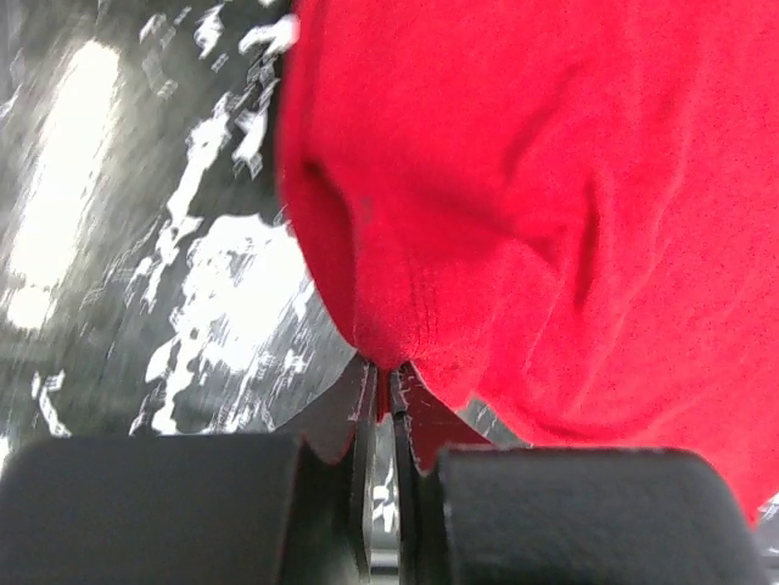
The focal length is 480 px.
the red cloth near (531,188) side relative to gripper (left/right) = right
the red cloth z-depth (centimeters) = 23.2
